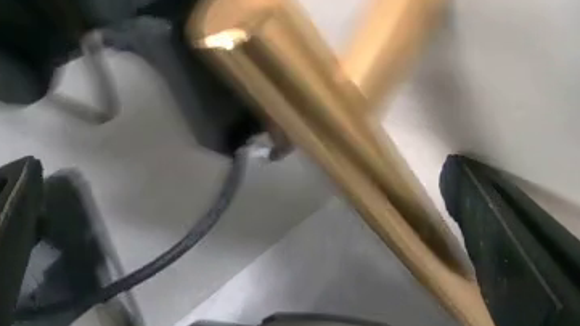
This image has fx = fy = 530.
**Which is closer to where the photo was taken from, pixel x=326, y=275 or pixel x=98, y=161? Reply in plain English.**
Pixel x=98, y=161 is closer to the camera.

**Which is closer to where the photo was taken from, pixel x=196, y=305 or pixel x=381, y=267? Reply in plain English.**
Pixel x=381, y=267 is closer to the camera.

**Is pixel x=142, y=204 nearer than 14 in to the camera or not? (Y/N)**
N

